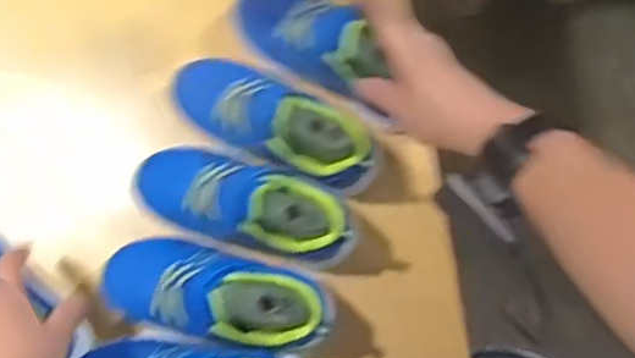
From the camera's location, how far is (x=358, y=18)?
0.562 m

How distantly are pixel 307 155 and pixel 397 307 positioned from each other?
152 mm

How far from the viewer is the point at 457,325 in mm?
584

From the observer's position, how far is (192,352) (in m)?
0.559

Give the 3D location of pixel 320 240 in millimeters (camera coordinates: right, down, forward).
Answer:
(2, 47, 544)

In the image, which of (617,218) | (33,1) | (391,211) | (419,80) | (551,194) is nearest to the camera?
(617,218)

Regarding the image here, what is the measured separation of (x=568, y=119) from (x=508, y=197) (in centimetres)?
106.6

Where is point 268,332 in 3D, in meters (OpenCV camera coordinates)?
(-0.038, 0.118, 0.537)

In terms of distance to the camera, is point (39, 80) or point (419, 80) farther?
point (39, 80)

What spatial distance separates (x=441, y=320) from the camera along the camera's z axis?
585 millimetres

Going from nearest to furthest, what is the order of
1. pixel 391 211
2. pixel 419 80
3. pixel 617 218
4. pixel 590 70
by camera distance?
1. pixel 617 218
2. pixel 419 80
3. pixel 391 211
4. pixel 590 70

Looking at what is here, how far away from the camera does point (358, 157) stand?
0.558m

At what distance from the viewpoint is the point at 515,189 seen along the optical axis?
471 mm

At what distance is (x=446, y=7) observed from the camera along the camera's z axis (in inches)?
56.57

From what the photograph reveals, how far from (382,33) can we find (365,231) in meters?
0.168

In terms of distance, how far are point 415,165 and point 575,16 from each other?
87.7cm

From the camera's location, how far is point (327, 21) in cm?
57.6

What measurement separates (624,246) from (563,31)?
107.6 cm

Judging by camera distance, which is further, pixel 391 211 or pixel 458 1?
pixel 458 1

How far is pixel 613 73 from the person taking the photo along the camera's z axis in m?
1.344

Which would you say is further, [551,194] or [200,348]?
[200,348]

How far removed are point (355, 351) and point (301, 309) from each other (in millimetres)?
93

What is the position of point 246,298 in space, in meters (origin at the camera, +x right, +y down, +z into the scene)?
(-0.053, 0.089, 0.520)
